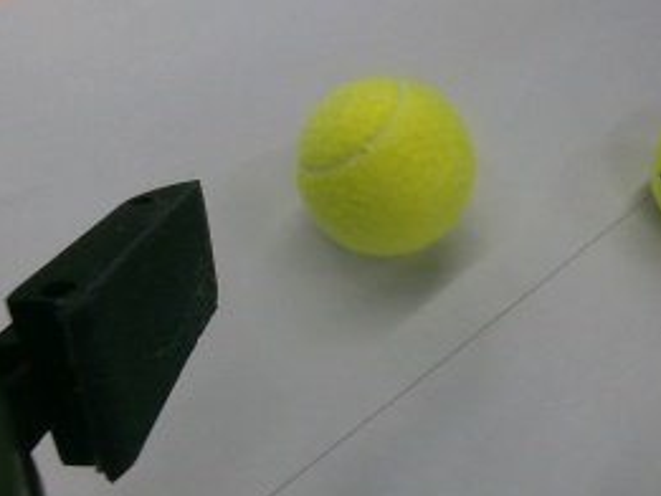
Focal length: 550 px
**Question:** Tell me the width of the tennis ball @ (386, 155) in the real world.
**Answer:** My estimate is 6.2 cm.

